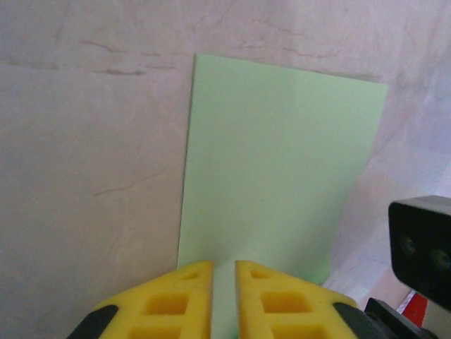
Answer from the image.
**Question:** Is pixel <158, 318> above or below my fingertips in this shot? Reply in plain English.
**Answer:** Pixel <158, 318> appears below the fingertips in the shot.

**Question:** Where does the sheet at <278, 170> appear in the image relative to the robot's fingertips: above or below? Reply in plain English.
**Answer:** The sheet at <278, 170> appears above the robot's fingertips in the image.

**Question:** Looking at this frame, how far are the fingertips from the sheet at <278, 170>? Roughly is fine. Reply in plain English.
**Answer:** Right now, the sheet at <278, 170> is 4 centimetres from the gripper tips.

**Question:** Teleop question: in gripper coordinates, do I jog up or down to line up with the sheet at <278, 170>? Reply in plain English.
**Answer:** For pointing at the sheet at <278, 170>, the required vertical shift in the tool frame is up.

